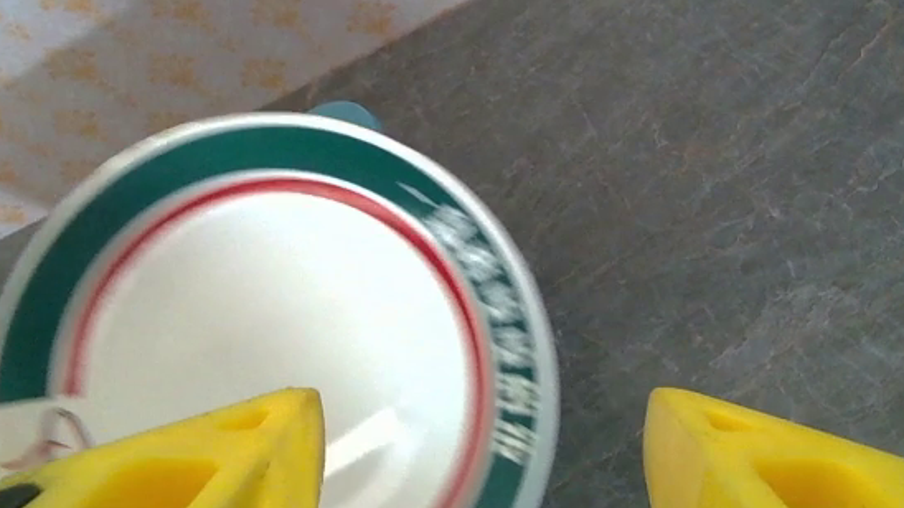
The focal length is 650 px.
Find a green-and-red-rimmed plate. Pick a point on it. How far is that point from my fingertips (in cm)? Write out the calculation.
Where the fingertips would meet: pixel (486, 418), depth ≈ 9.3 cm
Green-and-red-rimmed plate: pixel (243, 256), depth ≈ 22.3 cm
Ahead = object depth − fingertip depth = 22.3 − 9.3 = 13.0 cm
Right of the fingertips ≈ -8.4 cm
Down from the fingertips ≈ -0.7 cm
Distance = √(ahead² + right² + down²) = √(13.0² + (-8.4)² + (-0.7)²) = 15.5 cm
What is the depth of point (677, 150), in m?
0.507
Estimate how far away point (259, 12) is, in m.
0.650
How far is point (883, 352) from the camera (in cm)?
39.1
